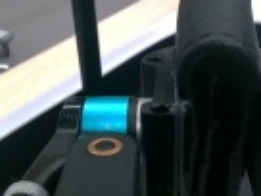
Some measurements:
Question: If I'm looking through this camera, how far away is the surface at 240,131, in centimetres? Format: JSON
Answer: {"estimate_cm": 8.7}

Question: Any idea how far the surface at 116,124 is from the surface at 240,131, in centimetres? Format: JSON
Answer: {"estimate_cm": 2.7}

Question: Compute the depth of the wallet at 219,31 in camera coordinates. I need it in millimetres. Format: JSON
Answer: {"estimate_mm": 86}

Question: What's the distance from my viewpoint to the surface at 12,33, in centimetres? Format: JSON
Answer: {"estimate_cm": 186.1}

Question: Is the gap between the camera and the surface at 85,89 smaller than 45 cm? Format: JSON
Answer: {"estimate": true}

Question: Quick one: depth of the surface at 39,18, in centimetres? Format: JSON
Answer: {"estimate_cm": 197.1}

